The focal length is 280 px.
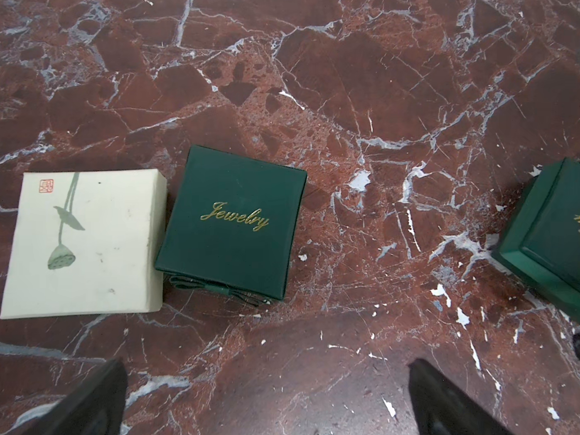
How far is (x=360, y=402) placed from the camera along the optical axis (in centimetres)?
19.9

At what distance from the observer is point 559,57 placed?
0.974 feet

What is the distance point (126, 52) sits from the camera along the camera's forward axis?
0.805ft

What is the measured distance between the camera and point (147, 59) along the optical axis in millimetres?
246

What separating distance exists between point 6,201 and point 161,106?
139mm

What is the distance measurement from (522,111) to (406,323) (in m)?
0.218

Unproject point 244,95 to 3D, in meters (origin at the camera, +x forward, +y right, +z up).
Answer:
(0.248, -0.042, 0.102)

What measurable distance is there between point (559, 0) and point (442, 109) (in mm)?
196

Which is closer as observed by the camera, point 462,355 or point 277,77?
point 462,355

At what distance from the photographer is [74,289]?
161mm

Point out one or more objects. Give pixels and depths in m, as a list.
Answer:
- cream box (84,243): 0.168 m

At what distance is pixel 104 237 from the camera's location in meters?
0.170

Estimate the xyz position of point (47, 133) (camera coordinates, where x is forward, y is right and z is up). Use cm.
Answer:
(21.9, -20.3, 6.6)

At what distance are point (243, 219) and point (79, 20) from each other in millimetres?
250

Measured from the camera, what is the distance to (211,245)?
0.585 ft

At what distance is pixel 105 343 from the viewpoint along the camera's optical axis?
0.618 feet

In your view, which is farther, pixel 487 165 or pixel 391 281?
pixel 487 165

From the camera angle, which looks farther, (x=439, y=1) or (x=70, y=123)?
(x=439, y=1)
